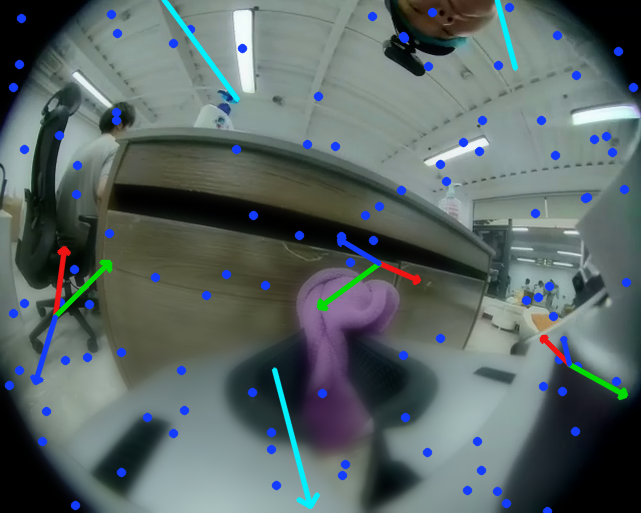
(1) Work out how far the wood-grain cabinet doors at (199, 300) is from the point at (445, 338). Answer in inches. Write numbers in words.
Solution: seventeen inches
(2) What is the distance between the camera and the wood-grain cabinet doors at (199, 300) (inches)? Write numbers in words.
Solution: five inches
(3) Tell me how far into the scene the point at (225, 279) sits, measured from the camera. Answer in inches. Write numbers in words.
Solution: five inches
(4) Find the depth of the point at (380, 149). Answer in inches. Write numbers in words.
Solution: one hundred three inches
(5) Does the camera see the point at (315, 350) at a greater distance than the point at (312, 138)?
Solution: no
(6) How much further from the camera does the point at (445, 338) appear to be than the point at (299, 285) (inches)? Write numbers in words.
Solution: four inches
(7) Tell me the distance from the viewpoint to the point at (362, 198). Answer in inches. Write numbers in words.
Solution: six inches
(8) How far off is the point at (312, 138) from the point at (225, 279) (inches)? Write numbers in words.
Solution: one hundred thirty-two inches
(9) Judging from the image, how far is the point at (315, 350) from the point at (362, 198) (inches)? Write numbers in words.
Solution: six inches
